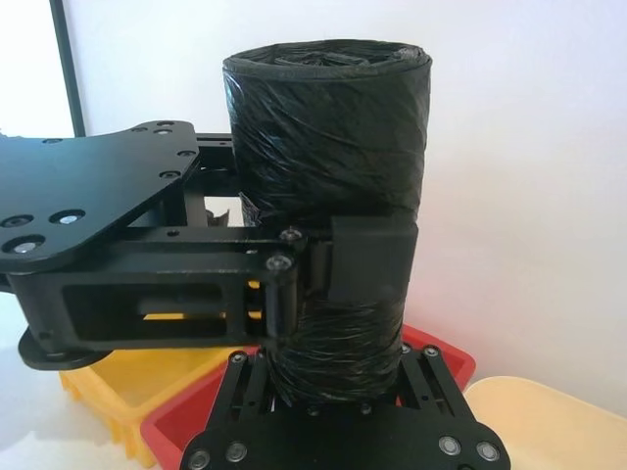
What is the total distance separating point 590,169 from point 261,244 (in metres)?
0.32

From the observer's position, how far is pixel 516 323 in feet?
1.26

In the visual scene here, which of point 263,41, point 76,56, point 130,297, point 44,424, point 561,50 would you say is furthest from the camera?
point 76,56

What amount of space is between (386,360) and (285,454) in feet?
0.13

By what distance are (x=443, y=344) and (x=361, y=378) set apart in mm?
311

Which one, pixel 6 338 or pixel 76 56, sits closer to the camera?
pixel 6 338

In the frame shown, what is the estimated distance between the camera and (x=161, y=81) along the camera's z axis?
62.7 centimetres

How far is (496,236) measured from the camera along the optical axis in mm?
373

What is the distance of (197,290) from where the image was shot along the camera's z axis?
0.268 ft

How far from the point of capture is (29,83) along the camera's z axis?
83.1 cm

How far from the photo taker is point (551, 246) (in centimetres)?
34.1

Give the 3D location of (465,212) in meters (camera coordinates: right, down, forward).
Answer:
(0.151, -0.022, 0.386)

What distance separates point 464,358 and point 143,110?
0.66m

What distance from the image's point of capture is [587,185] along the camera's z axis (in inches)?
12.15

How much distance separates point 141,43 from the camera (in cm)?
62.8

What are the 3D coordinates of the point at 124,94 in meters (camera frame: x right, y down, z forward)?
(-0.360, -0.266, 0.722)

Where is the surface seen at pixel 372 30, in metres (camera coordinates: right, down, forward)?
(0.059, -0.209, 0.391)

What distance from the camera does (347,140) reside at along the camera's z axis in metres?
0.08

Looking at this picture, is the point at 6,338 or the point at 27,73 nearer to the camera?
the point at 6,338

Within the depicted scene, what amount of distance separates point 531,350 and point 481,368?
0.204ft

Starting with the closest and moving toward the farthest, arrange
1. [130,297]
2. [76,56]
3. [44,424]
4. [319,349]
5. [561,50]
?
[130,297], [319,349], [561,50], [44,424], [76,56]

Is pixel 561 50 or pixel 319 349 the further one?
pixel 561 50

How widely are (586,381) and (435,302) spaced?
0.511ft
